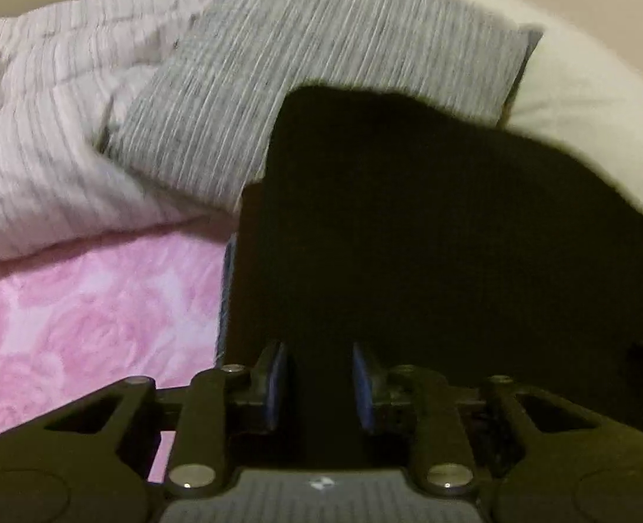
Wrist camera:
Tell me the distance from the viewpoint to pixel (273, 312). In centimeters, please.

About 16.4 cm from the camera.

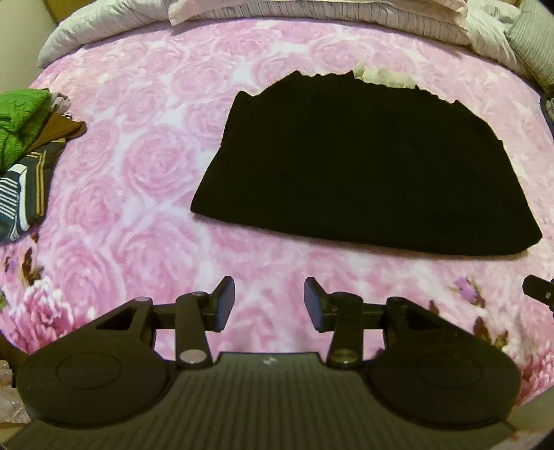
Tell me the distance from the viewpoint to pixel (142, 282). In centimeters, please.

About 24.9 cm from the camera.

